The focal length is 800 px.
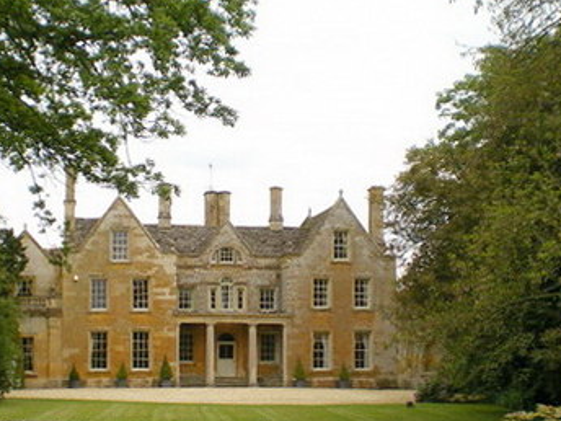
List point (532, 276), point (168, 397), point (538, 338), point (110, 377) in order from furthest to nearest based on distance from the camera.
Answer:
point (110, 377), point (168, 397), point (538, 338), point (532, 276)

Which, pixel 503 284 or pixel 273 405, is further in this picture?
pixel 273 405

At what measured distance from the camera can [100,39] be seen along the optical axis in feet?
38.8

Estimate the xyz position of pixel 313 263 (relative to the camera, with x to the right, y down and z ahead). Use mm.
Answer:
(2043, 3302, 49637)

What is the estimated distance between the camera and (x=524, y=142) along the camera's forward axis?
1749 cm

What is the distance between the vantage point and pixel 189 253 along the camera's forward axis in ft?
164

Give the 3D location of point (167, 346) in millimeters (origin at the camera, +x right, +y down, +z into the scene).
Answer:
(-6676, 8018, 46318)

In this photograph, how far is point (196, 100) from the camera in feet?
43.2

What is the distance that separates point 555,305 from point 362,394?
2618 cm

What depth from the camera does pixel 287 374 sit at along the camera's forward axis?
47855 mm

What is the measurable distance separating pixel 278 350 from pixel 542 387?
3196 centimetres

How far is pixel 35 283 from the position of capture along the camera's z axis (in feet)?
154

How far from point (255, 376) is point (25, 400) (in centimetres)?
1799

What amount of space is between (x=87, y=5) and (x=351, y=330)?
39.7 meters

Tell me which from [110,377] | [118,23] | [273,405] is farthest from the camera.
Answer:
[110,377]

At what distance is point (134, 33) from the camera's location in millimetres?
11337

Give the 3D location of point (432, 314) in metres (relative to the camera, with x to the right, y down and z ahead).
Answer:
(3.90, 2.67, 20.70)

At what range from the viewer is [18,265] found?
44.7m

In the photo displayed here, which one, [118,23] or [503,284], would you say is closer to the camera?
[118,23]

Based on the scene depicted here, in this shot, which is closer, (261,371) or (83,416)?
(83,416)

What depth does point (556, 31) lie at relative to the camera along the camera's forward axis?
16.4 meters

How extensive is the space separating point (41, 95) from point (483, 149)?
40.9ft

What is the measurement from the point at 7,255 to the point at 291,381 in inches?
713
